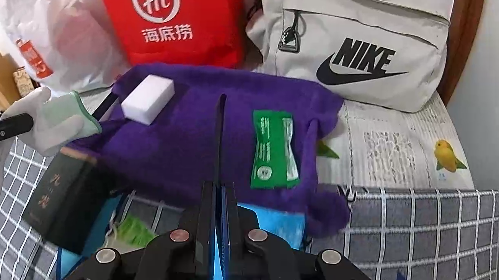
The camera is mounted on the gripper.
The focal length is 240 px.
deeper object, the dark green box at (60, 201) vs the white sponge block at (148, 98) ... The white sponge block
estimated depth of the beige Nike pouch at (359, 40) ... 0.268 meters
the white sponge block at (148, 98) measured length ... 0.089 meters
